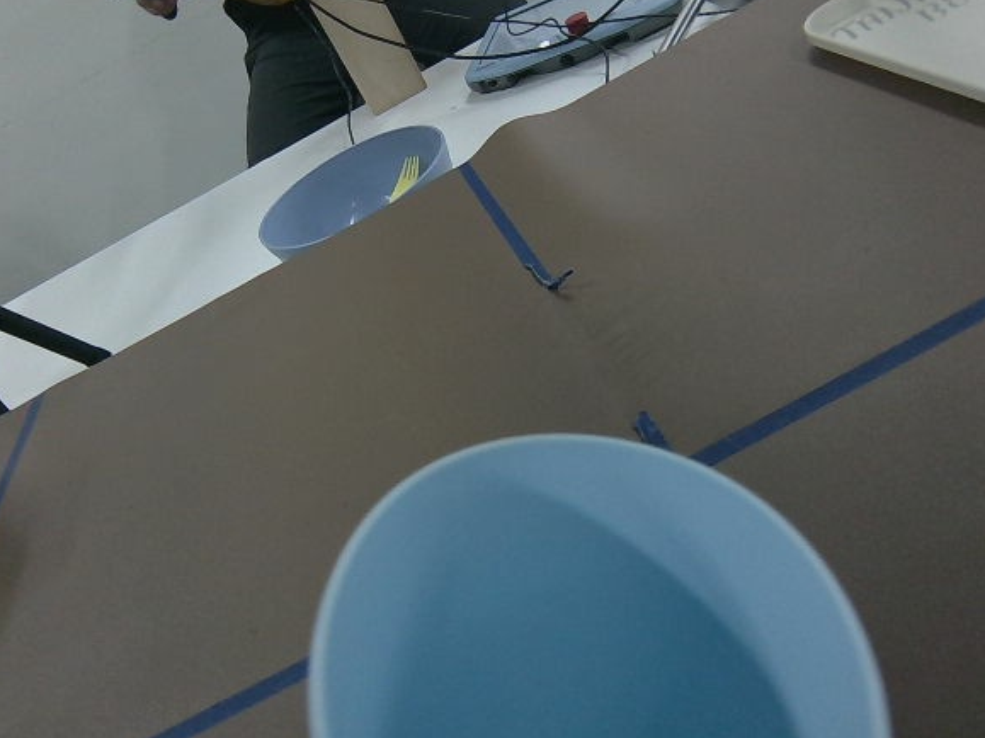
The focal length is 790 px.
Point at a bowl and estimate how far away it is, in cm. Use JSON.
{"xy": [351, 184], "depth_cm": 80.8}
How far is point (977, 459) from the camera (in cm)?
27.0
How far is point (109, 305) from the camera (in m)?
1.06
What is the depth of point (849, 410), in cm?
30.7
